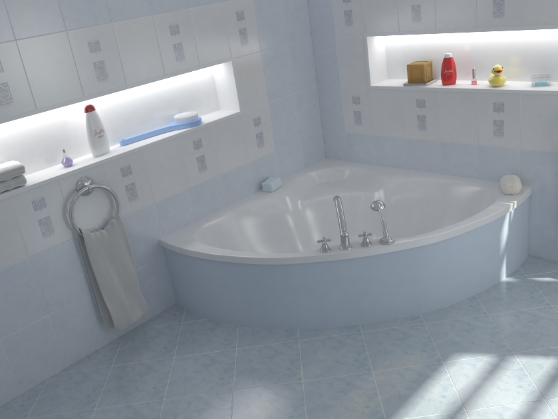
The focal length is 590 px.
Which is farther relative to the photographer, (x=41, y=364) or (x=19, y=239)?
(x=41, y=364)

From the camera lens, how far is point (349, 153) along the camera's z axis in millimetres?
4262

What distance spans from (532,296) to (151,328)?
2.12 metres

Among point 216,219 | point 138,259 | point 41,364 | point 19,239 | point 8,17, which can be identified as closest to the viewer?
point 8,17

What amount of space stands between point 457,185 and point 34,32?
2.50 m

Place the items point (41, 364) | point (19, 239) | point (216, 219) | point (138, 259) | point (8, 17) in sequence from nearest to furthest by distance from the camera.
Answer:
point (8, 17), point (19, 239), point (41, 364), point (138, 259), point (216, 219)

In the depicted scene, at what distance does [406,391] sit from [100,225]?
5.83 feet

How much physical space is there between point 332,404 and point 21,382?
1.59 metres

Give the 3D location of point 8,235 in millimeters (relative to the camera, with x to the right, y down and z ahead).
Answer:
(-1293, 122, 2829)

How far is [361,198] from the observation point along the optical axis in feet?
12.9

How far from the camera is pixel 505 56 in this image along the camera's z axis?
3420mm

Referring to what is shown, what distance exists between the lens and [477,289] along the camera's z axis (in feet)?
10.7

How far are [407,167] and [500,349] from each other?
1.52 m

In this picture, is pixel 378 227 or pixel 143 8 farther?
pixel 378 227

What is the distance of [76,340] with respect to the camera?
125 inches

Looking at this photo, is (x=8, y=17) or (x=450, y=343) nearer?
(x=8, y=17)

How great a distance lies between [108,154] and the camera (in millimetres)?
3202

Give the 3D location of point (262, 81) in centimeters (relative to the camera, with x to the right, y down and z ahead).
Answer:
(-11, -83, 385)

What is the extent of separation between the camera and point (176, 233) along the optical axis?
3.51 metres

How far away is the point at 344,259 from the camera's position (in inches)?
117

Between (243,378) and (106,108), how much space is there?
1646 mm

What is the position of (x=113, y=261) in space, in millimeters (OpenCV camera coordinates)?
(-894, 282, 3193)

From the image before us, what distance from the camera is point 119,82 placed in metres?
3.12
